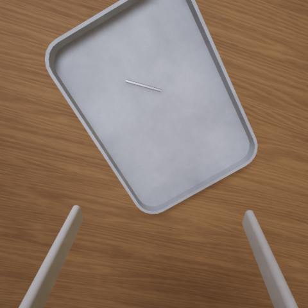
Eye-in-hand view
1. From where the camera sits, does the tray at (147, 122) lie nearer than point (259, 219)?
yes
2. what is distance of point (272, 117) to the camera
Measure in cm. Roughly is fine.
26 cm
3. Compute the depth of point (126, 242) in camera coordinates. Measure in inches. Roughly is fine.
11 in
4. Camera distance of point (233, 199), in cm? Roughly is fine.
28 cm
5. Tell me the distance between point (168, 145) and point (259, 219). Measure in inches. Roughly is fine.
7 in
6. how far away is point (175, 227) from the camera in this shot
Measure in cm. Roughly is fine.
29 cm
